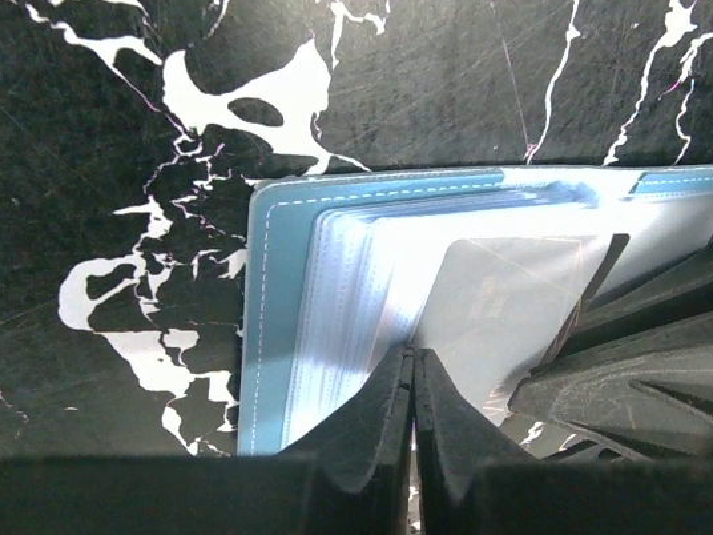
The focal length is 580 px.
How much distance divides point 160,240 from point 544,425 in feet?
0.697

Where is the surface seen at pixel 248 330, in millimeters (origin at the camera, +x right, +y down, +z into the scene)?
(-26, 15, 141)

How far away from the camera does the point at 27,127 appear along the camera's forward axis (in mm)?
92

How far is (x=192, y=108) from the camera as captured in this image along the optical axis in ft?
0.325

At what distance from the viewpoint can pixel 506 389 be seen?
6.88 inches

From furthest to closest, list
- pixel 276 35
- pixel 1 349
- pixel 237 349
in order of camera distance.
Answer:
pixel 237 349 → pixel 1 349 → pixel 276 35

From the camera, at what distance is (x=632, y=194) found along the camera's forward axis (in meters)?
0.152

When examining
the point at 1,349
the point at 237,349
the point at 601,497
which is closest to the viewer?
the point at 601,497

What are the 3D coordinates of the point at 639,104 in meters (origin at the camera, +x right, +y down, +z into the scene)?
(0.069, -0.040, 0.135)

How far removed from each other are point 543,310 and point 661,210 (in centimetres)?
4.7

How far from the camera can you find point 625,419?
0.169m

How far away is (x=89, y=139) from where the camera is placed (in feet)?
0.318

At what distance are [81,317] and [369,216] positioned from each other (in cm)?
6.2

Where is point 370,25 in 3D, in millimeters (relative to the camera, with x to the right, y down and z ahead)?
(3, -41, 99)

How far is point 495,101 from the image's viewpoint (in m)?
0.120

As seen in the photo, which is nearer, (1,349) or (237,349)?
(1,349)

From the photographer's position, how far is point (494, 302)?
150 millimetres

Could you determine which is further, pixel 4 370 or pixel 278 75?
pixel 4 370

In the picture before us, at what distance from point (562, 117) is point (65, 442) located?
14.4cm

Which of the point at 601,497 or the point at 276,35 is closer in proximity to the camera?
the point at 601,497

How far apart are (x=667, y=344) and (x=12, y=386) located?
163mm

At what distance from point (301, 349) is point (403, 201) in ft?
0.158

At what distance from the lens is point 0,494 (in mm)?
34
